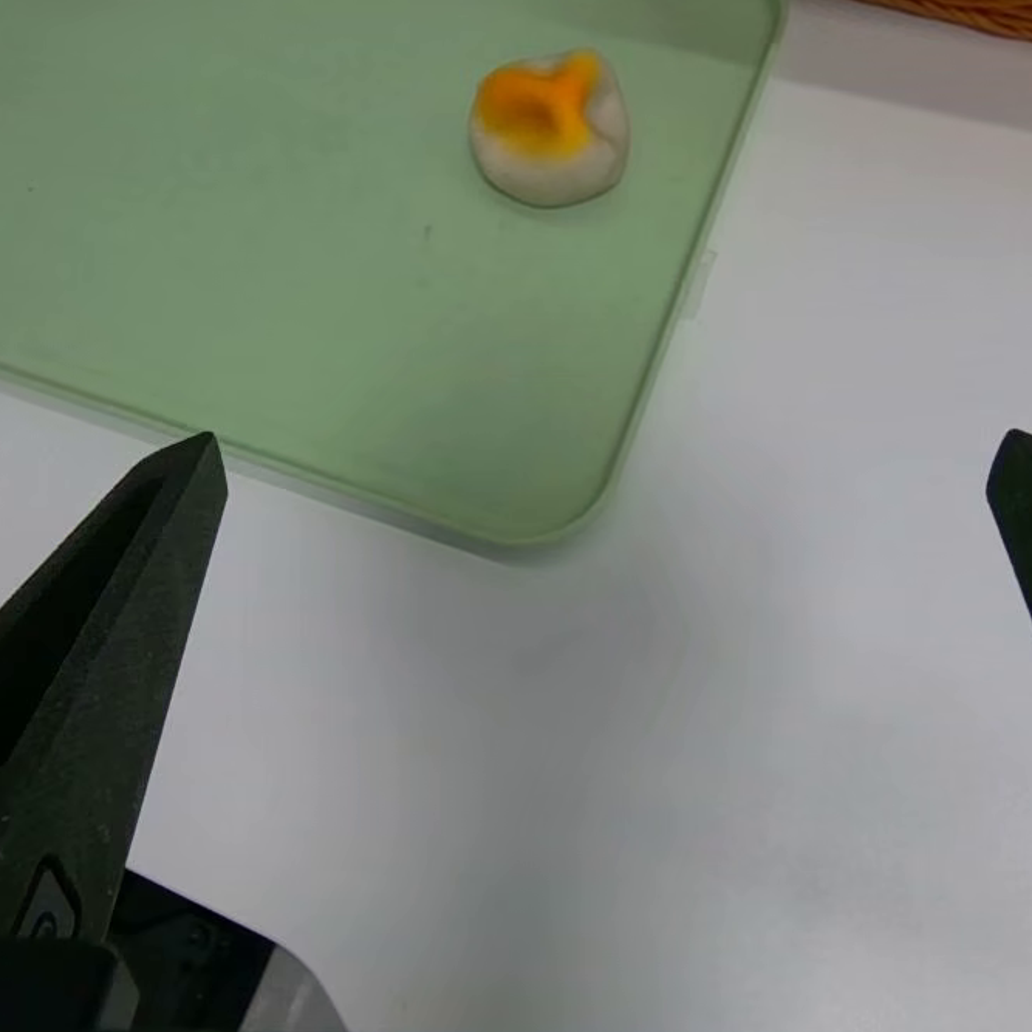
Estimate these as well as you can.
**Question:** Any idea how wide the round food is in inches? Format: JSON
**Answer:** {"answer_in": 2.3}

